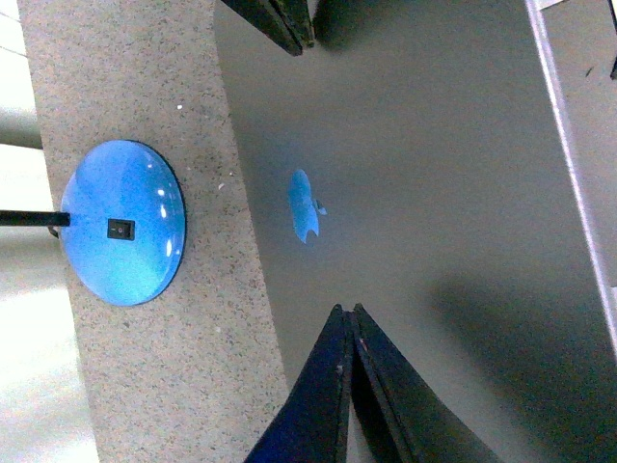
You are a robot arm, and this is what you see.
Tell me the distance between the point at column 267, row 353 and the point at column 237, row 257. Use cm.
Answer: roughly 7.1 cm
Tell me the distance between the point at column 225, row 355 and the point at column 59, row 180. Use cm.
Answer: roughly 24.3 cm
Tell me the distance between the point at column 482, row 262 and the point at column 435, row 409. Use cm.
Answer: roughly 3.2 cm
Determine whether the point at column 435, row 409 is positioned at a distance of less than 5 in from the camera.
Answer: yes
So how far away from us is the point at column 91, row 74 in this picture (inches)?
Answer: roughly 13.4 in
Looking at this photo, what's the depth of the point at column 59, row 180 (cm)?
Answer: roughly 36.9 cm
